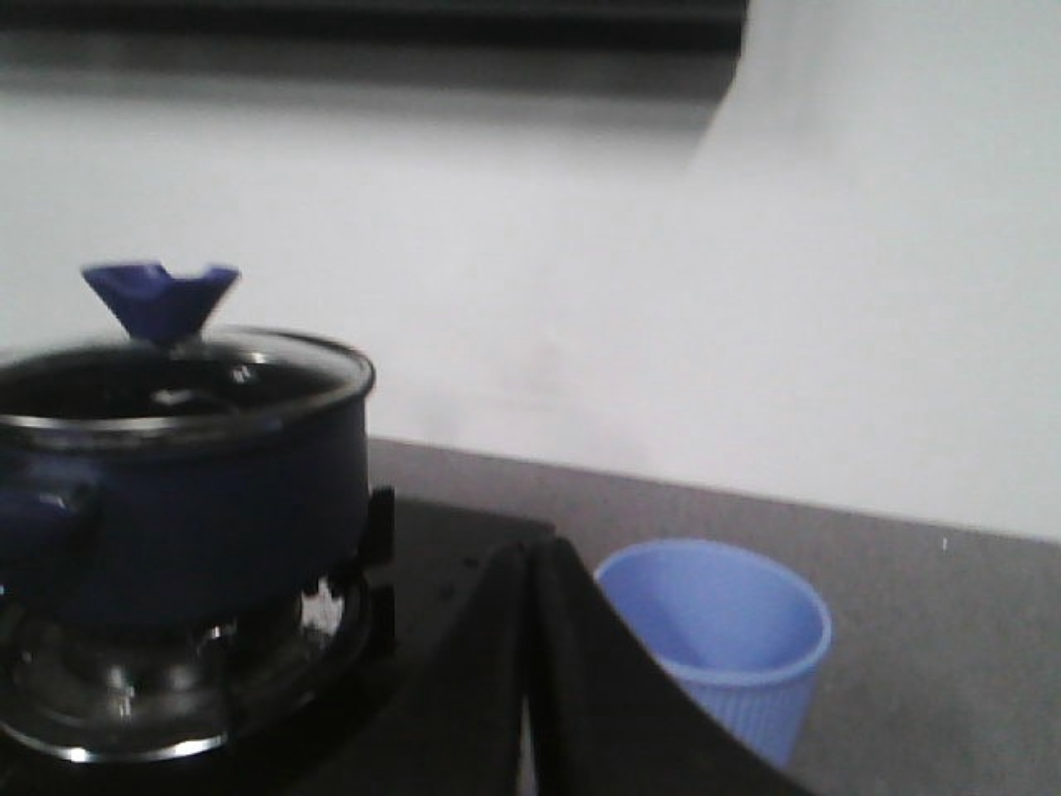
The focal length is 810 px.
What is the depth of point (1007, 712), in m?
0.40
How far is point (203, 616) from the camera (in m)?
0.32
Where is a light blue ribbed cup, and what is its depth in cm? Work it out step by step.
Pixel: (738, 629)
Endpoints: (652, 543), (810, 701)
Apparent span = √((810 − 652)² + (701 − 543)²) = 223 px
Physical span ≈ 8.4 cm
Depth = focal length × physical span ÷ apparent span = 810 × 8.4 ÷ 223 = 30.5 cm
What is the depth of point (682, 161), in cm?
55.6
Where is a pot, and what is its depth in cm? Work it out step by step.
Pixel: (186, 468)
Endpoints: (187, 279), (187, 626)
Apparent span = 626 − 279 = 347 px
Physical span ≈ 14.2 cm
Depth = focal length × physical span ÷ apparent span = 810 × 14.2 ÷ 347 = 33.1 cm
